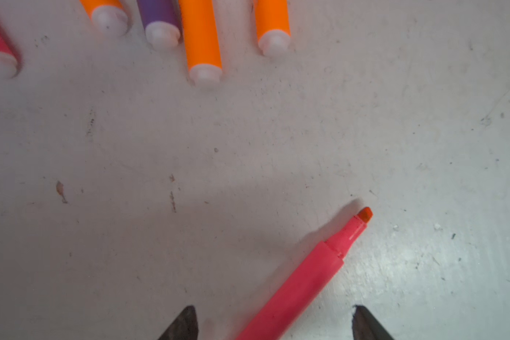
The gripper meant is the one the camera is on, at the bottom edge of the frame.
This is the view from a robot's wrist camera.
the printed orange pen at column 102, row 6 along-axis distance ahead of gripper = 2.7 in
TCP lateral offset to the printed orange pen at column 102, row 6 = left 2.9 in
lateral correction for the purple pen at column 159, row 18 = left 2.0 in
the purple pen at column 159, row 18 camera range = 4.3 in
